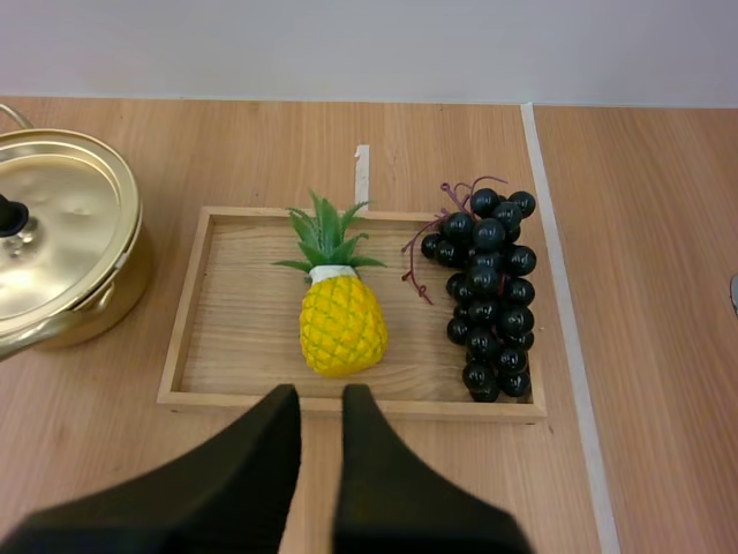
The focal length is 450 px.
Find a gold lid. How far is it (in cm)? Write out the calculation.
Position in the image: (73, 181)
Opposite edges: (21, 231), (136, 231)
Size in pixels = 136 - 21 = 115 px
Physical size ≈ 7.6 cm
Distance from the camera = focal length * physical size / size in pixels = 450 * 7.6 / 115 = 29.7 cm
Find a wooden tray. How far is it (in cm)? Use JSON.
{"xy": [234, 345], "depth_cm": 33.0}
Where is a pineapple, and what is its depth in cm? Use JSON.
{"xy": [341, 322], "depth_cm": 27.8}
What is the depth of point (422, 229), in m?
0.349
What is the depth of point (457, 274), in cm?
33.4
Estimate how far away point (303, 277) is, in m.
0.355
